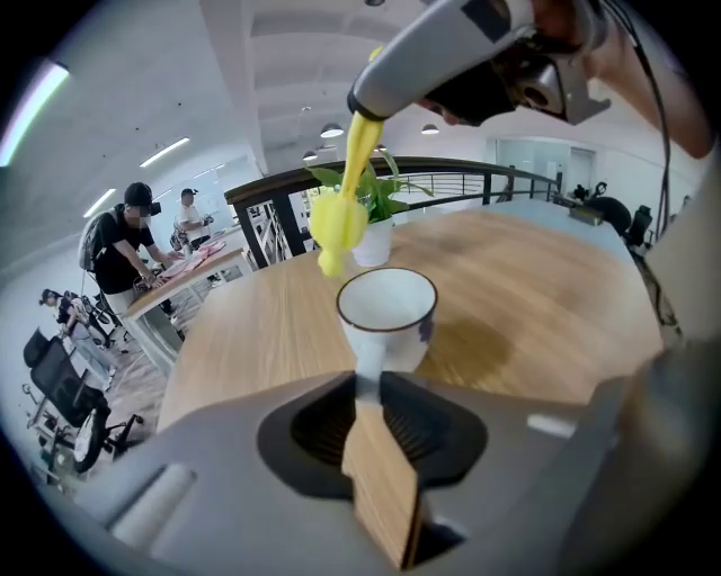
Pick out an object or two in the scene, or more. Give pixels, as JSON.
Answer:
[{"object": "cup", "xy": [386, 311]}]

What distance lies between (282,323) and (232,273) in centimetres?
250.1

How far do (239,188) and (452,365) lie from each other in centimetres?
72.3

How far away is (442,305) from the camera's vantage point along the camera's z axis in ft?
0.796

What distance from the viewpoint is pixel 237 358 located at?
211 millimetres

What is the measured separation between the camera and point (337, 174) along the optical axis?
0.277 metres

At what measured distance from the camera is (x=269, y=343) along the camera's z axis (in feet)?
0.755

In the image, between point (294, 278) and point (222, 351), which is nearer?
point (222, 351)

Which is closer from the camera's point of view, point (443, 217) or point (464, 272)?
point (464, 272)

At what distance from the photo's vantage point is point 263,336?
0.798 ft

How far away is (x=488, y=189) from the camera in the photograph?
3.428ft

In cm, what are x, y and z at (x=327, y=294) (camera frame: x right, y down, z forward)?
(-7.0, 1.3, 31.6)

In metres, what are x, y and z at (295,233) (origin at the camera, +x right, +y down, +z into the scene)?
(-0.265, -0.211, 0.617)

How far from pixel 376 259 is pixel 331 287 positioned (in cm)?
11.5

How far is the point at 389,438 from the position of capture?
0.119 metres

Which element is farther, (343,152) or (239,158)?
(343,152)

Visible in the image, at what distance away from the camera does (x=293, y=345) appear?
223 mm

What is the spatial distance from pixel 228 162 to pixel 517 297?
19.541 ft
